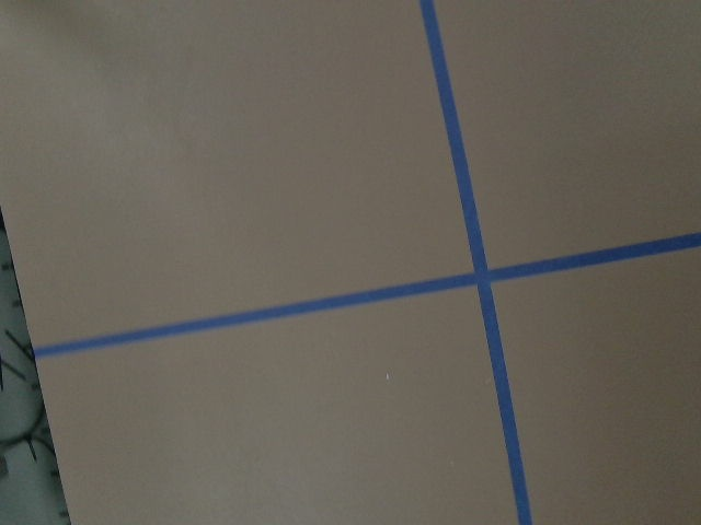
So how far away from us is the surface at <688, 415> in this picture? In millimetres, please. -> About 369mm from the camera.
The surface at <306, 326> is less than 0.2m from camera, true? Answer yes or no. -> no
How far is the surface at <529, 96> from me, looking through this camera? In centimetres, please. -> It's about 37.2cm away.
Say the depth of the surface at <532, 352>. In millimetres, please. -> Somewhere near 385mm.
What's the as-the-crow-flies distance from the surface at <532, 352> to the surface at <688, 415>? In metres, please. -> 0.118m or so.
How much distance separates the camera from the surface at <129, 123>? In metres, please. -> That's 0.429m.
